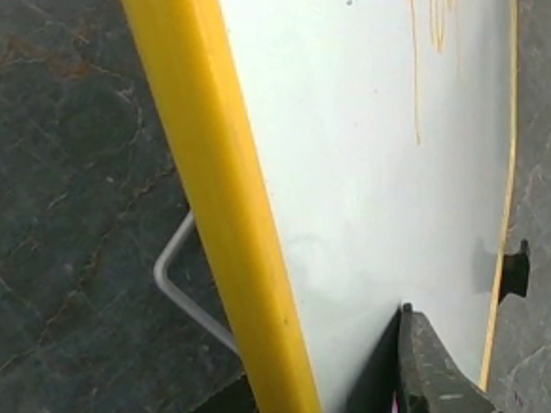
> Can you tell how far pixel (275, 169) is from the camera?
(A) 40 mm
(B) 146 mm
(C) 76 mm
C
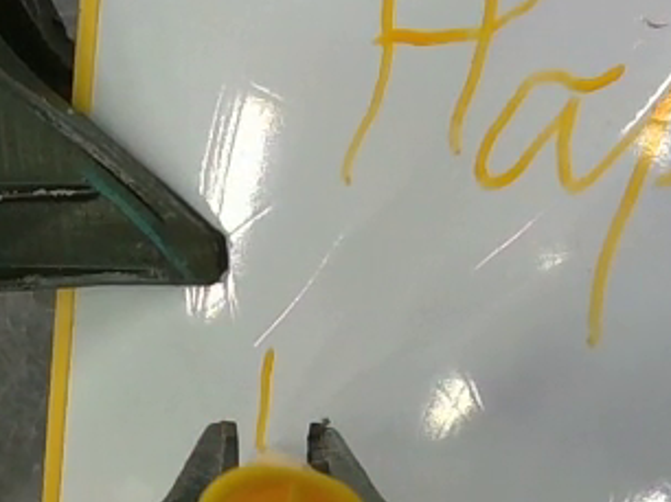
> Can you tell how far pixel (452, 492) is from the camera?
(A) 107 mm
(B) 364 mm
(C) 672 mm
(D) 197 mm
D
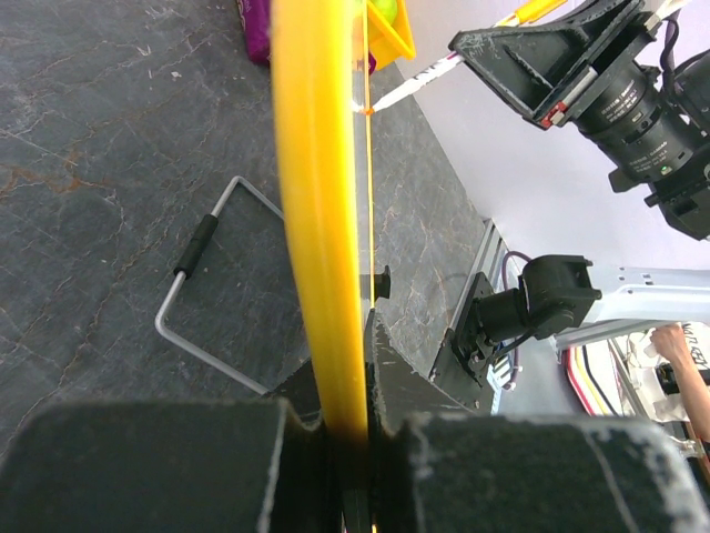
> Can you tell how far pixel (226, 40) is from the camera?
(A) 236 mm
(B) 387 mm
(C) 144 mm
B
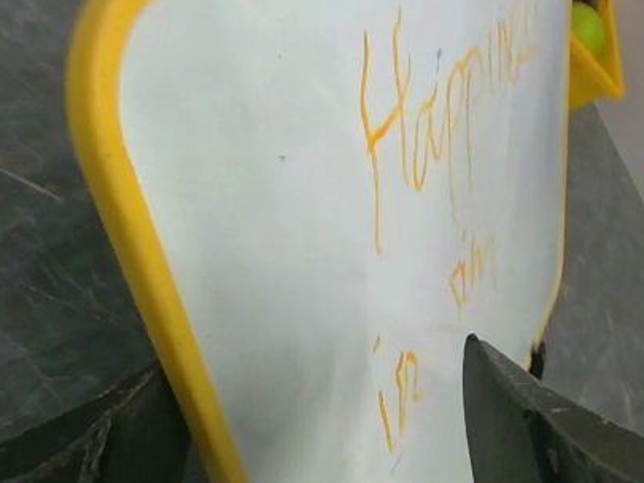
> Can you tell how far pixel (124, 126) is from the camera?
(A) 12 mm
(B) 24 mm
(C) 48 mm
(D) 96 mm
D
